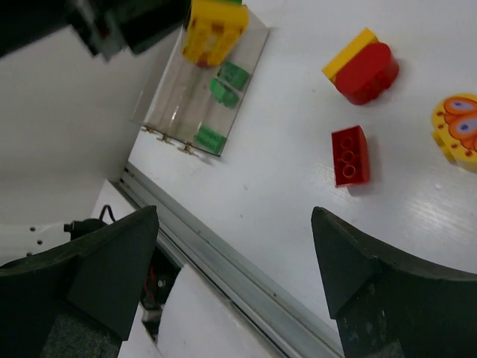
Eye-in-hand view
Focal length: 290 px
Query: If the image were flipped top-to-bottom, would the red lego near column 350, row 147 lie to the left or right of the green lego near column 234, row 74?
Result: right
Query: Sweeping the red lego near column 350, row 147 away from the green lego near column 234, row 74 means moving it which way in the image, left or right?
Result: right
Query: Suppose scene points in front of the lens get negative z values. Which object's z is the minimum of the two, the green lego near column 234, row 74 or the red lego near column 350, row 147?
Result: the green lego
